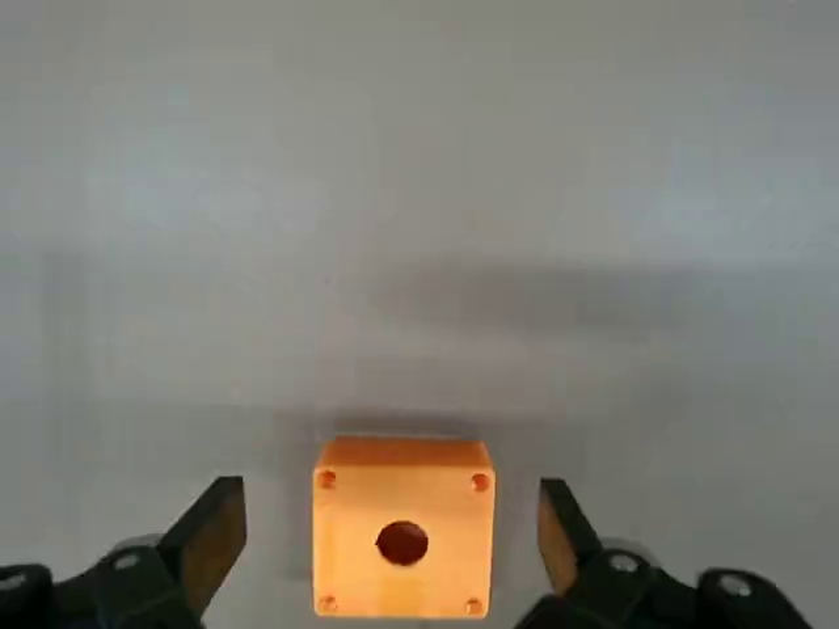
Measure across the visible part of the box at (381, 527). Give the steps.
Actual size ≈ 7.5 cm
Endpoints: (314, 526), (492, 529)
Size in the image = sqrt((492 - 314)^2 + (529 - 526)^2) = 178 px
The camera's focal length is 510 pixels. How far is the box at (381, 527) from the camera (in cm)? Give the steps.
Distance from the camera = focal length * actual size / size in the image = 510 * 7.5 / 178 = 21.5 cm
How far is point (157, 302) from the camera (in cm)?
22.8
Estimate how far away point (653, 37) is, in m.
0.220
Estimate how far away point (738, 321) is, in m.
0.239
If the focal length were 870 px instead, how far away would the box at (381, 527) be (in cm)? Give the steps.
Distance from the camera = focal length * actual size / size in the image = 870 * 7.5 / 178 = 36.7 cm
